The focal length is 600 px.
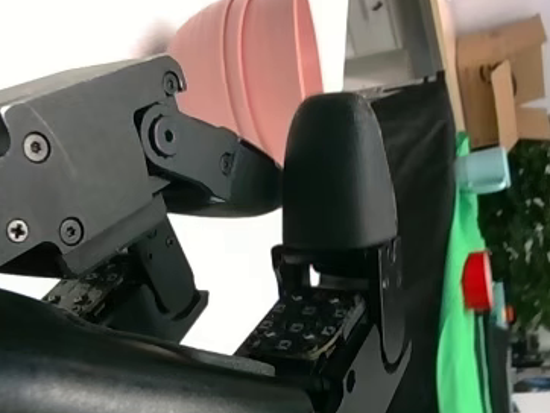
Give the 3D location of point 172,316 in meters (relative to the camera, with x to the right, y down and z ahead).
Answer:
(-0.021, 0.023, 0.127)

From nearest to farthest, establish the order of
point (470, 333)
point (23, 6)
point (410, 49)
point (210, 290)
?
point (23, 6) → point (210, 290) → point (470, 333) → point (410, 49)

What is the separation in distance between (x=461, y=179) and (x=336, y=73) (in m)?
0.400

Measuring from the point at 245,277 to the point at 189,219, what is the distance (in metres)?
0.089

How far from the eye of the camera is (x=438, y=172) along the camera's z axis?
3.364ft

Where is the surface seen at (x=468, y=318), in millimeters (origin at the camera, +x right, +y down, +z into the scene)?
(306, 176, 918)

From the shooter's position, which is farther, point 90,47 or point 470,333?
point 470,333

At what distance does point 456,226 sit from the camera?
969 millimetres

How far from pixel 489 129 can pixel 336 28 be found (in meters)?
1.443

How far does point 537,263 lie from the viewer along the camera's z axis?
3340 mm

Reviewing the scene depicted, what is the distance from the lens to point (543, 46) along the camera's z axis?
2.148 m

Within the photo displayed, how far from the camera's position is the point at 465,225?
101.4cm

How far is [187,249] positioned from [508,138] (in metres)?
1.924

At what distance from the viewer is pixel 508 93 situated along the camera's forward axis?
202.3 centimetres

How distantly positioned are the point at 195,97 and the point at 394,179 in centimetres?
74.4

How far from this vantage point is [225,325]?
1.358 feet

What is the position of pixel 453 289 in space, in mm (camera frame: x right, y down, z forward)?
(274, 127, 896)

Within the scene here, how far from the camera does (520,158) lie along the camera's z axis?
3.443 meters

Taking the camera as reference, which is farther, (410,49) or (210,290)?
(410,49)

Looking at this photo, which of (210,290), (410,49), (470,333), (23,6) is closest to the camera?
(23,6)

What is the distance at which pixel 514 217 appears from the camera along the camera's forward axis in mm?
3415

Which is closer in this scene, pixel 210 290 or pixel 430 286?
pixel 210 290

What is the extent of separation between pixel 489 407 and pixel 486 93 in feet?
4.236
